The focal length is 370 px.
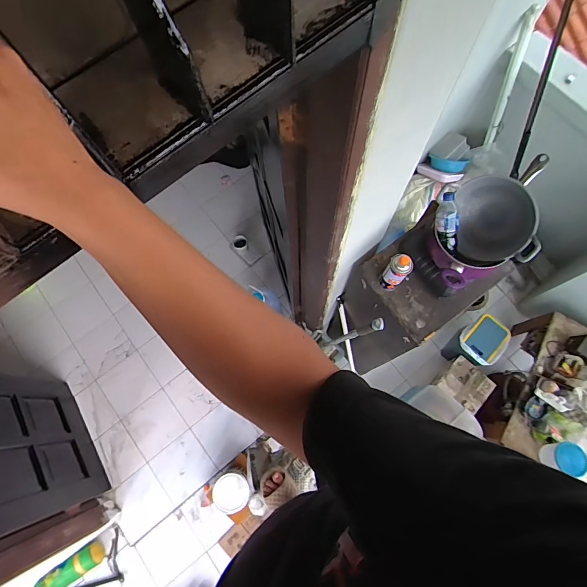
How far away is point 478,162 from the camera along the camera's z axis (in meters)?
2.261

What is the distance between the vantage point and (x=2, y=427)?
1.593 meters

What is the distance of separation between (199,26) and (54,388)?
221.5cm

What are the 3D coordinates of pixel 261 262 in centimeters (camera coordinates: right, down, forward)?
(-21.0, -20.1, 240.1)

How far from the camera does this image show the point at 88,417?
7.065 ft

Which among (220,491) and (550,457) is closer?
(220,491)

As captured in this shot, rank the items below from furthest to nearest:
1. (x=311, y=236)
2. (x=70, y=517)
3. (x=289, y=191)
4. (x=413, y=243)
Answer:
(x=70, y=517)
(x=413, y=243)
(x=311, y=236)
(x=289, y=191)

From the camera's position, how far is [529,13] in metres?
1.692

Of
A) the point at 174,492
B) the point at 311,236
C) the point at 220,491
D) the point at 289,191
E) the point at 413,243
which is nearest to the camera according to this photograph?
the point at 289,191

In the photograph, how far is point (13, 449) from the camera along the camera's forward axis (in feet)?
5.208

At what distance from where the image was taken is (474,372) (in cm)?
225.2

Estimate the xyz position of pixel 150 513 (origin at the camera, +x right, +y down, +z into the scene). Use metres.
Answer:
(-0.805, 1.239, 2.091)

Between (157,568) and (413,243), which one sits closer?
(413,243)

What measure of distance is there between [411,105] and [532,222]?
0.479m

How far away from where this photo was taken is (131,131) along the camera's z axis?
35.1 cm

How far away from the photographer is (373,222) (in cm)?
120.0

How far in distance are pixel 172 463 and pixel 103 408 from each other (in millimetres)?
521

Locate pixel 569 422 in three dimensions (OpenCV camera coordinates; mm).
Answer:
(1716, 803, 2305)

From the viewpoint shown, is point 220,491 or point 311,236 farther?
point 220,491

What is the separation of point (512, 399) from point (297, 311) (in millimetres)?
1613

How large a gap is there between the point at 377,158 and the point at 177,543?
2265mm

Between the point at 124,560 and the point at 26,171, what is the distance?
252.3 centimetres

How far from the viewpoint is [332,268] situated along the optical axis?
114.1 centimetres
